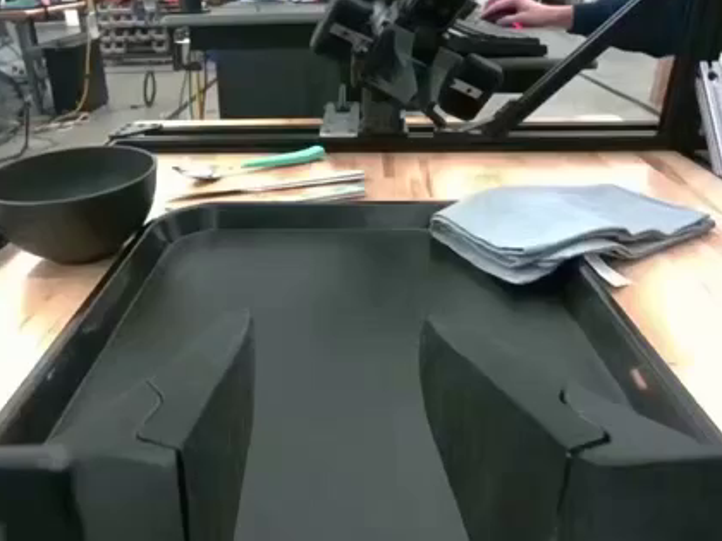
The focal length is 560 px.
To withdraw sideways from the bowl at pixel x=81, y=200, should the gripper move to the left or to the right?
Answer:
right
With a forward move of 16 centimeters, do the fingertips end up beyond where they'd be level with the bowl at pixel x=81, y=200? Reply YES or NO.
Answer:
NO
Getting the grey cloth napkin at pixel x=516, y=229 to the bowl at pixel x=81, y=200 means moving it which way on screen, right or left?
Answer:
left
